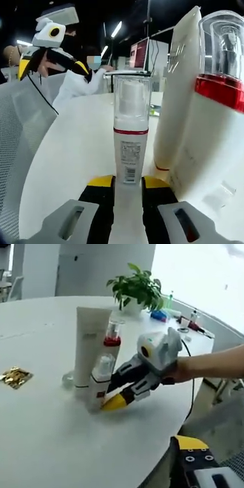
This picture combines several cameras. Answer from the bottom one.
farther from viewpoint the large white bottle seen at (112, 339) vs the round white table seen at (27, 442)	large white bottle
farther from viewpoint the potted plant seen at (140, 289) vs the tall white tube seen at (86, 346)	potted plant
farther from viewpoint the small gold packet seen at (16, 377) vs the small pump bottle seen at (99, 381)	small gold packet
